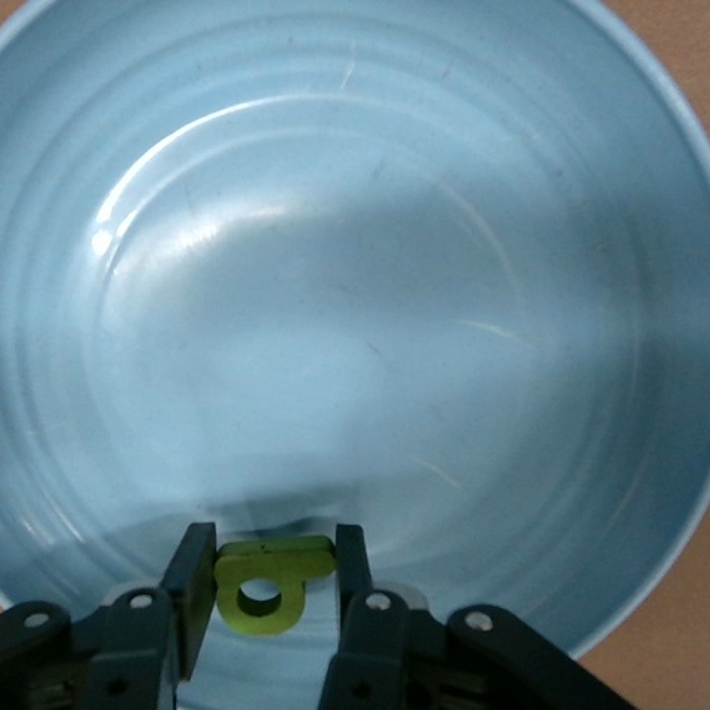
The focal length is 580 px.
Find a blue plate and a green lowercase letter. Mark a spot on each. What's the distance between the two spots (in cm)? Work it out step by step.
Blue plate: at (320, 265), depth ≈ 14.7 cm
Green lowercase letter: at (261, 576), depth ≈ 15.1 cm
Gap in the image plane ≈ 8.3 cm
Depth gap = 15.1 − 14.7 = 0.4 cm
Distance = √(gap in the image plane² + depth gap²) = √(8.3² + 0.4²) = 8.3 cm
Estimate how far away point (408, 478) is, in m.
0.159
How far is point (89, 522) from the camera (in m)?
0.164
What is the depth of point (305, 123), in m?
0.139
